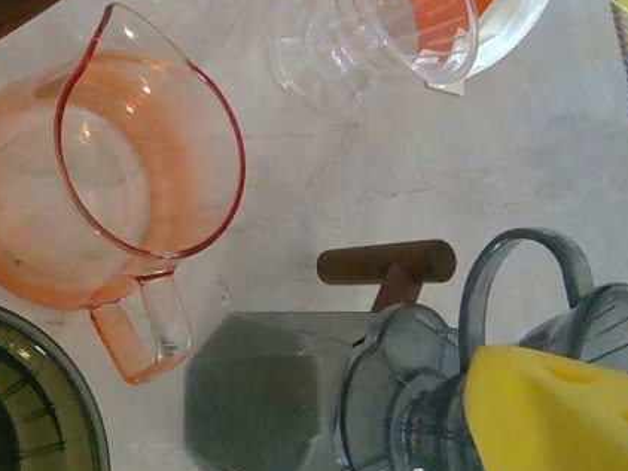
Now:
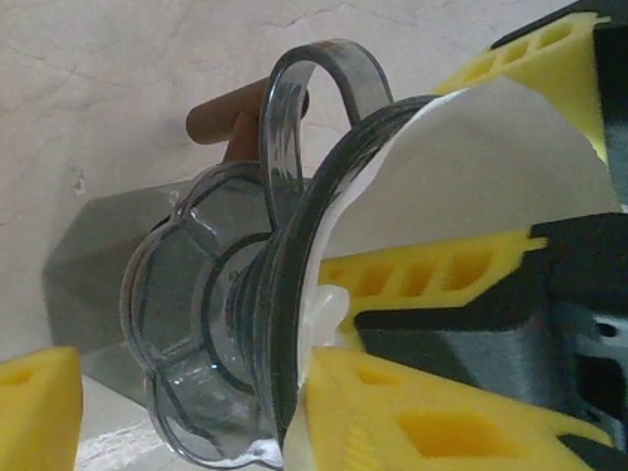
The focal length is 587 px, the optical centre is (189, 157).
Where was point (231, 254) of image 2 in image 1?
[407, 381]
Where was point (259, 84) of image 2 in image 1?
[422, 244]
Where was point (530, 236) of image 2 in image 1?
out of view
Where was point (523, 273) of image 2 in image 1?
out of view
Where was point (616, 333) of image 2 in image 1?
out of view
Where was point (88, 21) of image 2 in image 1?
[250, 161]
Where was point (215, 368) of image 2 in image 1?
out of view
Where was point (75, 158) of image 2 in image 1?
[224, 273]
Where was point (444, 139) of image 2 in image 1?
out of view
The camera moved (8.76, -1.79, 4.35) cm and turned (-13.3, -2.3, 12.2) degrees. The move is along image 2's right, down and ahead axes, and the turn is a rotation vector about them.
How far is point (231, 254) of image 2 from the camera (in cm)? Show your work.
In image 1: (407, 381)
Lens distortion: small
Corrected for the turn = (407, 381) rotated by (13.3, 2.3, -12.2) degrees = (450, 188)
Shift in x = 450 - 231 = 219 px
Pixels from centre = 450 - 189 = 261 px
Depth = (focal length · move right - pixels from centre · move ahead) / shift = (587 · 8.76 - 261 · 4.35) / 219 = (5142.12 - 1135.35) / 219 = 4006.77 / 219 = 18.3 cm
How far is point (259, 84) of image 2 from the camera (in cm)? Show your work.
In image 1: (422, 244)
Lens distortion: small
Corrected for the turn = (422, 244) rotated by (13.3, 2.3, -12.2) degrees = (449, 54)
Shift in x = 449 - 259 = 190 px
Pixels from centre = 449 - 189 = 260 px
Depth = (focal length · move right - pixels from centre · move ahead) / shift = (587 · 8.76 - 260 · 4.35) / 190 = (5142.12 - 1131) / 190 = 4011.12 / 190 = 21.1 cm
